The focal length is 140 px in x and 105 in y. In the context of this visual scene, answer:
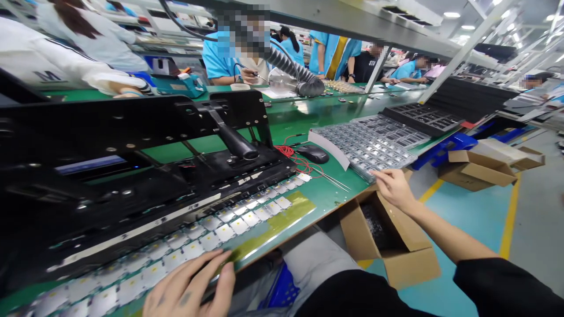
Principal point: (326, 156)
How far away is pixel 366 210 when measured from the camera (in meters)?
0.963

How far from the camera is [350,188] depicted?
35.9cm

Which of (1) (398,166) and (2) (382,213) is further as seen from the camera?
(2) (382,213)

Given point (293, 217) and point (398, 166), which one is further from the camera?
point (398, 166)

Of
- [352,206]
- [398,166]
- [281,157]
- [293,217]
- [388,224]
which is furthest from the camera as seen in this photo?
[388,224]

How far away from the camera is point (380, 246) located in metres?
0.836

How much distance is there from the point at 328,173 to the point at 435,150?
4.484ft

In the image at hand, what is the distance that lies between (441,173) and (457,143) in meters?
0.428

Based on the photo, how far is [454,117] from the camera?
716 mm

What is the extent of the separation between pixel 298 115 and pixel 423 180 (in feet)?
4.958

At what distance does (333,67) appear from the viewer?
131.4 centimetres

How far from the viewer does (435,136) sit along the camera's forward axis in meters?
0.603

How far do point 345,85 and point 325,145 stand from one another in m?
0.953

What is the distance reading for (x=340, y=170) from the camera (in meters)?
0.407

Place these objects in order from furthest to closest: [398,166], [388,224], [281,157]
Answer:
[388,224], [398,166], [281,157]

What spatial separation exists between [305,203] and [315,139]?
0.877 feet

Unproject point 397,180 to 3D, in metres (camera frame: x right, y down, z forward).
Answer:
(0.166, 0.073, 0.321)

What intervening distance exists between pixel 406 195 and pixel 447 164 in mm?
1495

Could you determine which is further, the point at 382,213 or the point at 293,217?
the point at 382,213

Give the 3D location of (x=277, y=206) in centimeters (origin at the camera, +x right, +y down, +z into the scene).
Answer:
(-10.2, 13.8, 29.1)

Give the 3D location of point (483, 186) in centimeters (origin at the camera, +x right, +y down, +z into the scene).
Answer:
(155.2, 38.0, 134.9)

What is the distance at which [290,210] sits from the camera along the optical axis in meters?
0.291

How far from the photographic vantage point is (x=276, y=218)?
275mm
